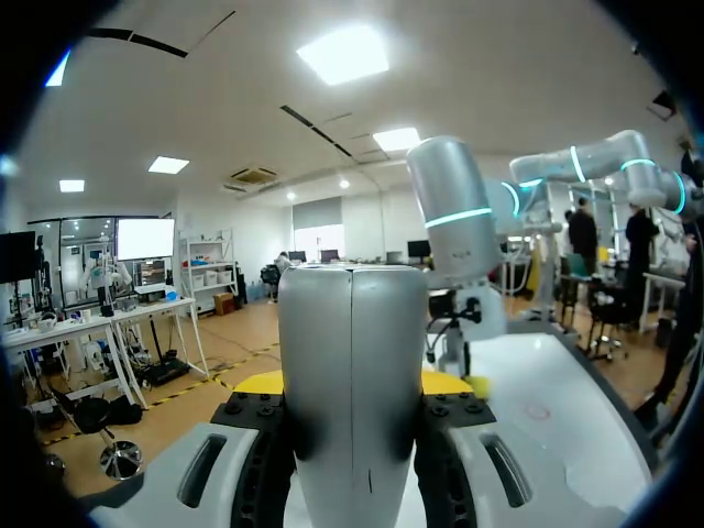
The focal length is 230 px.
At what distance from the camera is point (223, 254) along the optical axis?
458.3 cm

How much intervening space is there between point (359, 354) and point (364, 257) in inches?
203.36

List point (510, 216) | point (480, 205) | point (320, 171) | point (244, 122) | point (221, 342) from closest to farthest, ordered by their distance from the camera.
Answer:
1. point (480, 205)
2. point (510, 216)
3. point (244, 122)
4. point (221, 342)
5. point (320, 171)

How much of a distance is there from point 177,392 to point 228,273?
3.483 meters

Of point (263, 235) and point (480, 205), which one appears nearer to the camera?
point (480, 205)

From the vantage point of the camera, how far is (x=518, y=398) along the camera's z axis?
0.288 m

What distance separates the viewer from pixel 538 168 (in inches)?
18.76

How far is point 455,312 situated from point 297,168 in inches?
165.90

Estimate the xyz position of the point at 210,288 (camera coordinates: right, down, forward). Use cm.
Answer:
(-305.7, 34.6, 416.8)

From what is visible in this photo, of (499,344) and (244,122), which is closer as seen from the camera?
(499,344)

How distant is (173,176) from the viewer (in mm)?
2825

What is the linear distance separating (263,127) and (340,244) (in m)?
3.360

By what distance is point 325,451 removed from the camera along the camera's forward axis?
6.9cm

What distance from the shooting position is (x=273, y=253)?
556.5cm

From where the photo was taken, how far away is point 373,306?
0.228 ft

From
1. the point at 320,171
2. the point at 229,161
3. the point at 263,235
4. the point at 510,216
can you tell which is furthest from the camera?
the point at 263,235

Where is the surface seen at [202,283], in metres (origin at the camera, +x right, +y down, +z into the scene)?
(-2.985, 0.215, 3.798)

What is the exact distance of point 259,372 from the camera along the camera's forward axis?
1874 millimetres

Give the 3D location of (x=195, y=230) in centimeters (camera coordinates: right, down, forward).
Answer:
(-335.1, -86.3, 392.3)

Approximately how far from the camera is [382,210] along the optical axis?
16.555ft

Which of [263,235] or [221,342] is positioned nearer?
[221,342]

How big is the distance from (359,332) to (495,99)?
2.925 metres

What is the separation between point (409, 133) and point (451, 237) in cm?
312.7
